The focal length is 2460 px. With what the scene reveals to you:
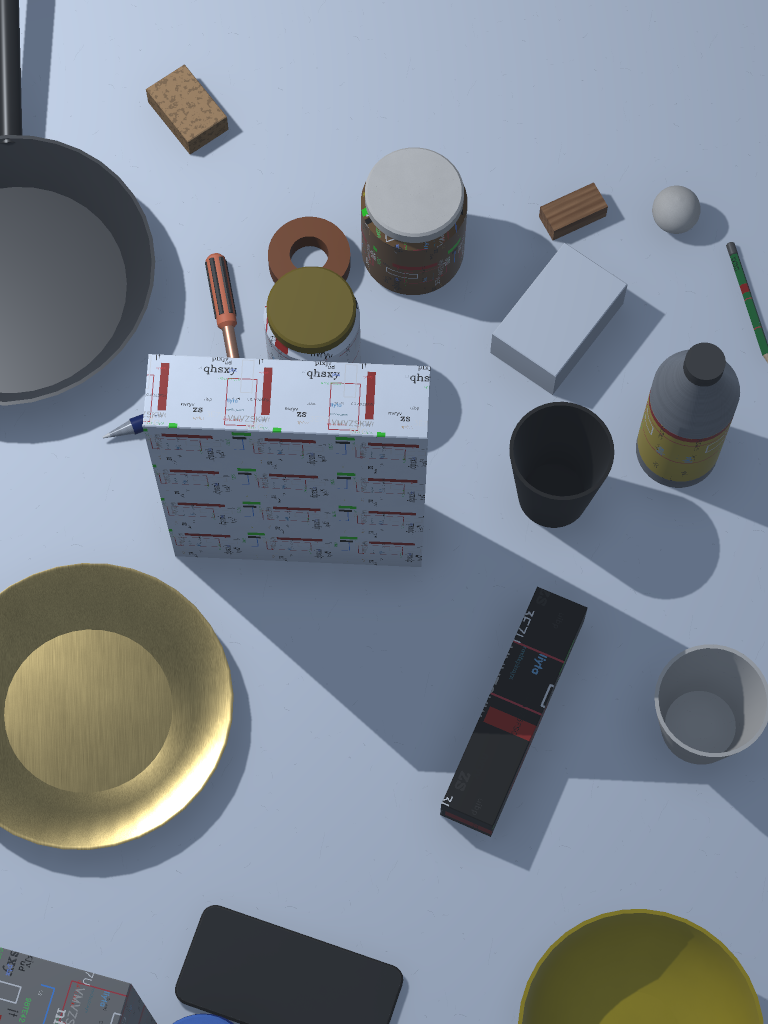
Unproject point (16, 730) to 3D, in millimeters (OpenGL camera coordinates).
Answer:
(-284, -169, -1904)

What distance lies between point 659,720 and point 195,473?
391 millimetres

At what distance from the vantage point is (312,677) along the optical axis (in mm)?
1922

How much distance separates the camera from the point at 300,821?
1.89 m

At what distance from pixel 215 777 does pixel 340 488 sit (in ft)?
0.88

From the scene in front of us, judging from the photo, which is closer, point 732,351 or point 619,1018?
point 619,1018

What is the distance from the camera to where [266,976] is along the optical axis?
183.8 centimetres

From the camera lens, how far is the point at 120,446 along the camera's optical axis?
6.513 feet

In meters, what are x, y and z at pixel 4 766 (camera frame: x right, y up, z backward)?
(-0.292, -0.196, -1.890)

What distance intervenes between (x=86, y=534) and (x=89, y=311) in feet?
0.63

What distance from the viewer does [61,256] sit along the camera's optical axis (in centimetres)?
203.6

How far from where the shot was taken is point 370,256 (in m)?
2.00

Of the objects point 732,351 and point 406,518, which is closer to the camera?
point 406,518

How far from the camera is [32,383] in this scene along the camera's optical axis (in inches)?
78.69

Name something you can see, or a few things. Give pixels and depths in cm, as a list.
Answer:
- box (290, 458): 173.1 cm

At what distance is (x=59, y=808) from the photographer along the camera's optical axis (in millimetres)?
1878

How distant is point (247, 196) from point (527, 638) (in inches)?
18.00
